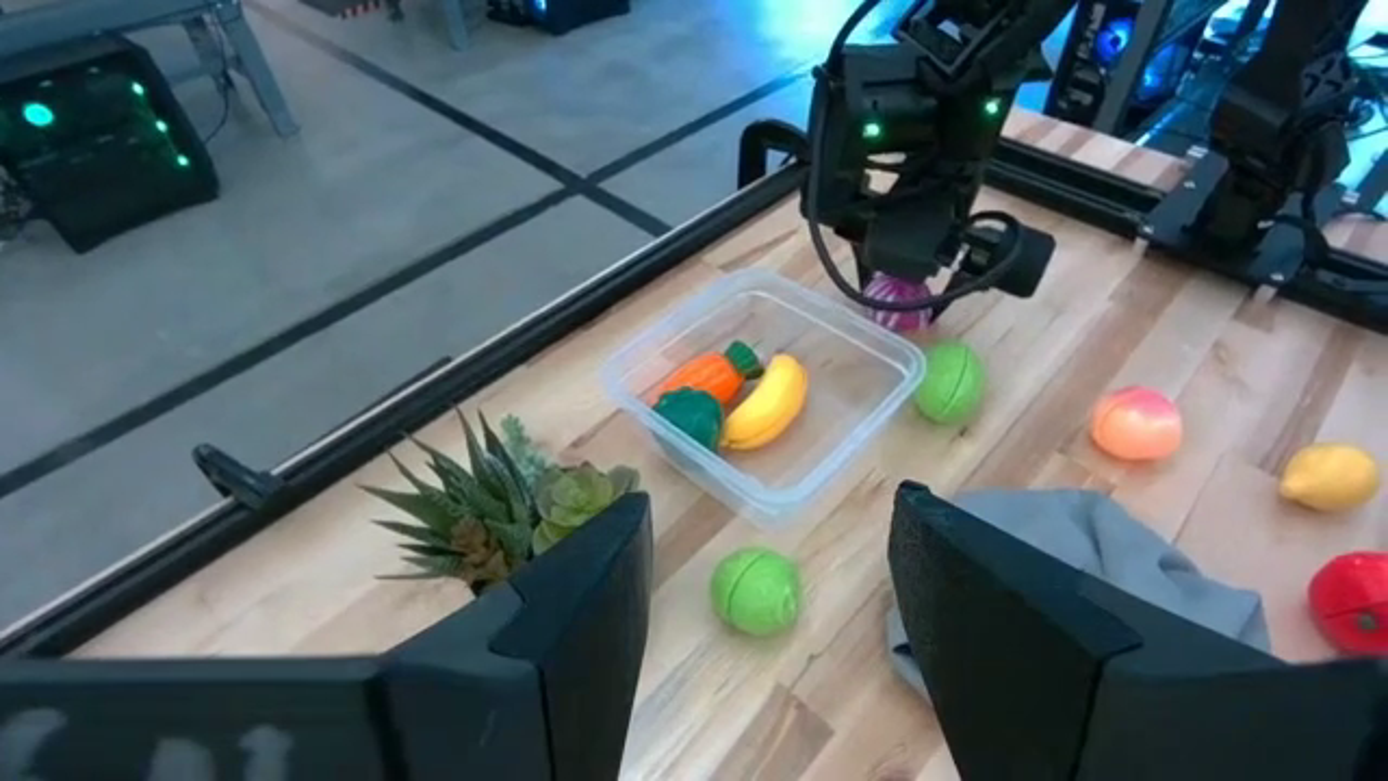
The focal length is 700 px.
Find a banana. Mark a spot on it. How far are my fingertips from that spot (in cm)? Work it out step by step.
Where the fingertips would meet: pixel (766, 520), depth ≈ 11.0 cm
Banana: pixel (753, 424), depth ≈ 49.0 cm
Forward = object depth − fingertip depth = 49.0 − 11.0 = 38.0 cm
Right of the fingertips ≈ 2.7 cm
Down from the fingertips ≈ 0.0 cm
Distance = √(forward² + right² + down²) = √(38.0² + 2.7² + 0.0²) = 38.1 cm
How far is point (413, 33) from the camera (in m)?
3.305
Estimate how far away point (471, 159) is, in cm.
249.3
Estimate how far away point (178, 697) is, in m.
0.035
